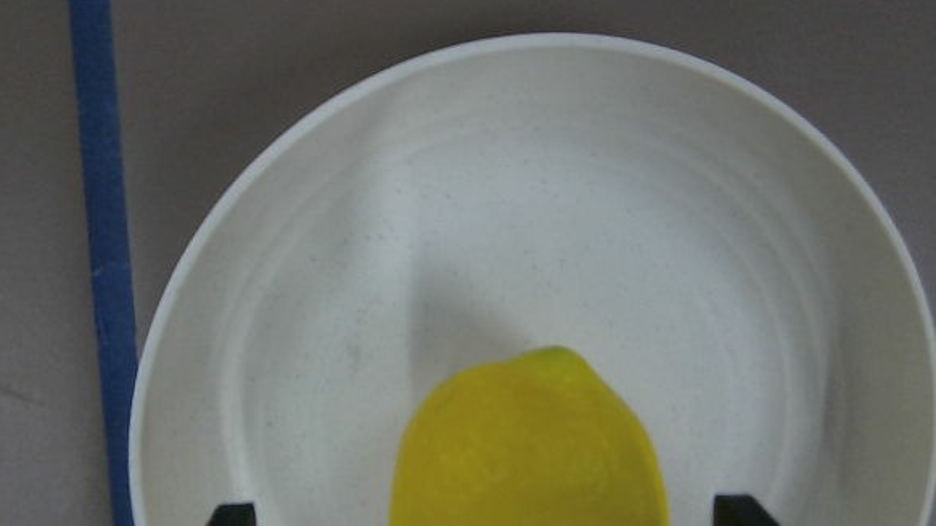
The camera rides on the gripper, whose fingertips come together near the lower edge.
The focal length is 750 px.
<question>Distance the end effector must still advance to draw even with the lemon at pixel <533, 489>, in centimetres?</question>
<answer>1.7 centimetres.</answer>
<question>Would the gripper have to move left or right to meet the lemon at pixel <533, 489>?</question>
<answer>Right.</answer>
